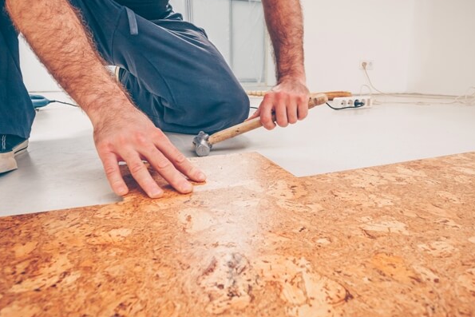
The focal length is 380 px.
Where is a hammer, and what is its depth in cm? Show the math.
Location: (240, 128)
Opposite edges: (192, 146), (325, 97)
Apparent size = sqrt((325 - 192)^2 + (146 - 97)^2) = 142 px
True size ≈ 32.6 cm
Depth = focal length * true size / apparent size = 380 * 32.6 / 142 = 87.2 cm
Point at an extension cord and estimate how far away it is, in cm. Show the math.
Location: (352, 102)
Opposite edges: (330, 102), (373, 102)
Apparent size = 373 - 330 = 43 px
True size ≈ 20.2 cm
Depth = focal length * true size / apparent size = 380 * 20.2 / 43 = 178.5 cm
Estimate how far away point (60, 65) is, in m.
0.64
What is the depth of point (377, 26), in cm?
257.2
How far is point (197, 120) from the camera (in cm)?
109.3
